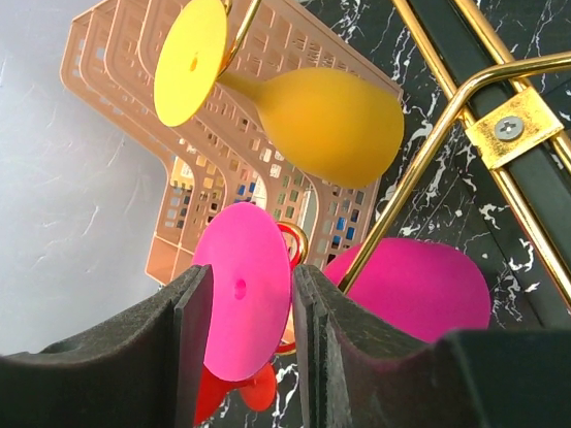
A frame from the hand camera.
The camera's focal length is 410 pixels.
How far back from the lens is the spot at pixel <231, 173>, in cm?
approximately 52.8cm

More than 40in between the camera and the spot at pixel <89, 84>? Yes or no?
no

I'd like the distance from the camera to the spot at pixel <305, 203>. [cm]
approximately 46.2cm

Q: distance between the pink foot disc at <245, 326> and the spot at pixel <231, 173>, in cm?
approximately 37.7cm

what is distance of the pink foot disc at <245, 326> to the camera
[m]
approximately 0.167m

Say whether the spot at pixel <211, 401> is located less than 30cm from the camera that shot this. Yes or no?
no

